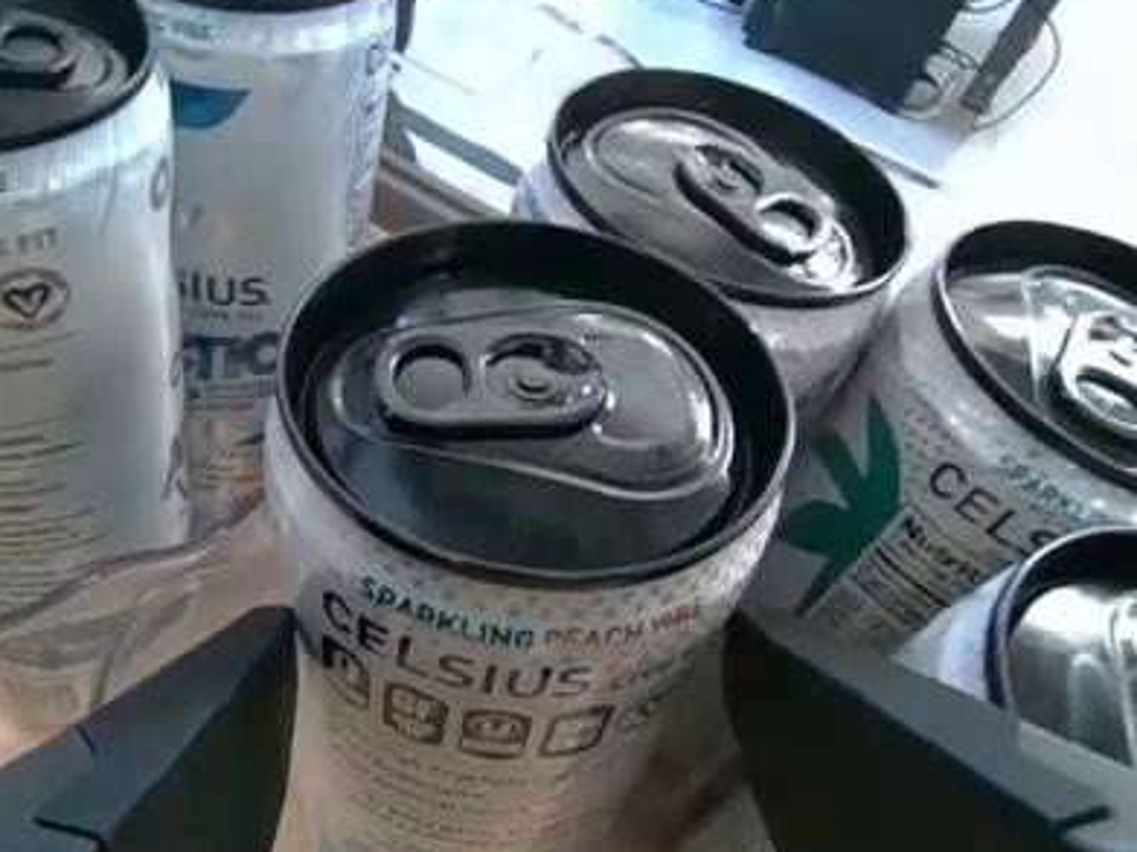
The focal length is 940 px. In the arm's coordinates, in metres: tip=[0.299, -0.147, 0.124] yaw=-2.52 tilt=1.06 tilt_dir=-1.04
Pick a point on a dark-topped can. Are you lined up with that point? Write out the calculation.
Dark-topped can: at (530, 551)
Going straight down, the gripper lands at: (529, 638)
Error right in the image ≈ -0.005 m
Error up in the image ≈ -0.002 m
Image right, in the arm's axes = (cos(yaw), sin(yaw)) = (cos(-2.52), sin(-2.52)) = (-0.813, -0.582)
Image up, in the arm's axes = (-sin(yaw), cos(yaw)) = (0.582, -0.813)
Move = error right × image right + error up × image up = -0.005 × (-0.813, -0.582) + (-0.002) × (0.582, -0.813) = (0.003, 0.005) m
Goal = tip + move = (0.299, -0.147) + (0.003, 0.005) = (0.302, -0.142) m
Length of the move = √(0.003² + 0.005²) = 0.006 m
Lined up (within 0.02 m)? 0.006 < 0.02, so yes
